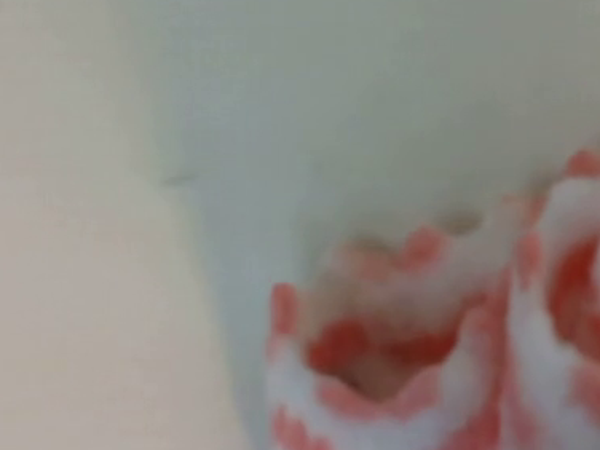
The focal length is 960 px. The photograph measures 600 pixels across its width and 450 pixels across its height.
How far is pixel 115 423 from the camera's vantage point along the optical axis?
0.450 ft

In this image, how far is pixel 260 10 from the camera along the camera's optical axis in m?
0.129

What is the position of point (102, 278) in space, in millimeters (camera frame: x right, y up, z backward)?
(-27, -7, -134)

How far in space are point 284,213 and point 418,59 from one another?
2.8 centimetres

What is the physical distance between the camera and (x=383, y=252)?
0.134 metres

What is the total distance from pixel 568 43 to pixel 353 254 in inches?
1.60

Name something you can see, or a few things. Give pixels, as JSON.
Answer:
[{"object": "cloth", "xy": [562, 366]}]

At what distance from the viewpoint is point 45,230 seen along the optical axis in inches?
5.26

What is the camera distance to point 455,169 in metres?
0.132

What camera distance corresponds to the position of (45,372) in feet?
0.447

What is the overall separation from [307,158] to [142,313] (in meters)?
0.032

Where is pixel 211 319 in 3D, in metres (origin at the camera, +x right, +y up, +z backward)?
(-0.012, -0.013, -0.135)

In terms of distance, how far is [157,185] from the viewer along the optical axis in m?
0.133

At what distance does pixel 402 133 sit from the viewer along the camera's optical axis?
0.131 metres

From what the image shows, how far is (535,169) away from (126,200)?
5.6 centimetres
